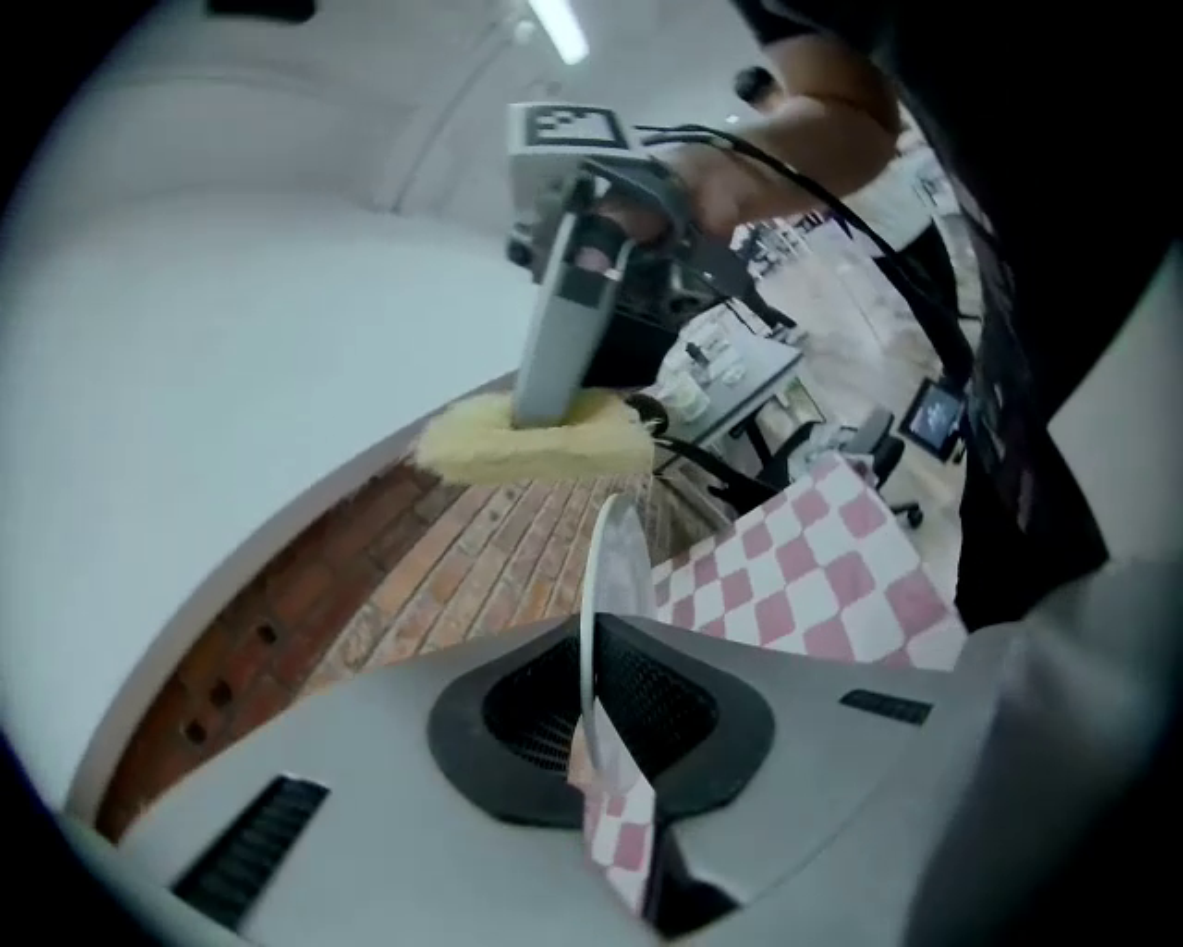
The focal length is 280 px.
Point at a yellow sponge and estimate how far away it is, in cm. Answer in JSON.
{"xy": [466, 444], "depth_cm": 10.6}
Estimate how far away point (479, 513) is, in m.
0.612
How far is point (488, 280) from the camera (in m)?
1.150
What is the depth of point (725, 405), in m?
1.141
